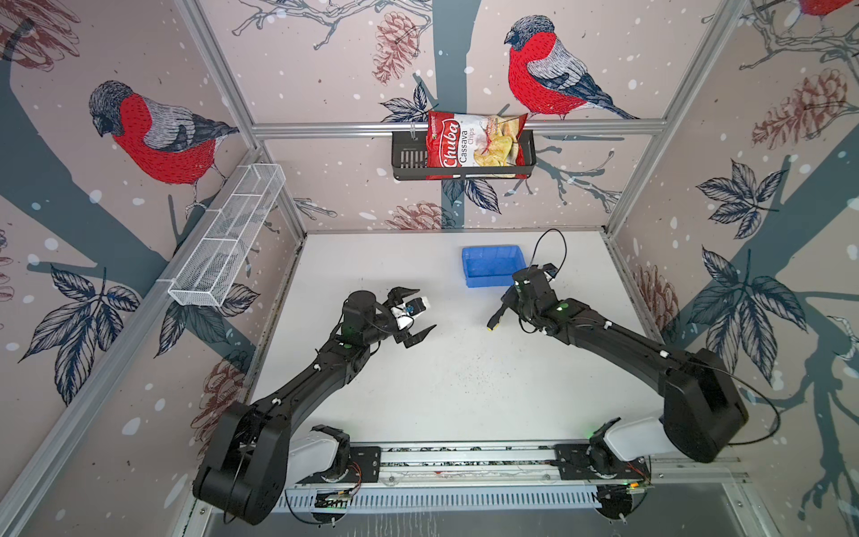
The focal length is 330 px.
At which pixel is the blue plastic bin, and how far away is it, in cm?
(484, 267), 110.6 cm
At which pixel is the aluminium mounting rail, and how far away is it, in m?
(405, 465), 0.758 m
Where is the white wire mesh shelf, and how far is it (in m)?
(211, 270), 0.725 m
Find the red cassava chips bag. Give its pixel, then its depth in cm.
(455, 139), 89.2 cm
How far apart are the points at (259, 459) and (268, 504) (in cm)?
6.7
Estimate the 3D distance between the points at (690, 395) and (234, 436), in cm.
59.4
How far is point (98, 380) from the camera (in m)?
0.513
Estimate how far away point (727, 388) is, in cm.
44.7
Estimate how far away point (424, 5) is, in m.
0.758
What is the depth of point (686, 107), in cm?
88.6
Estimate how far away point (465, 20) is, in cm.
78.2
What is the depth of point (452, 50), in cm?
82.9
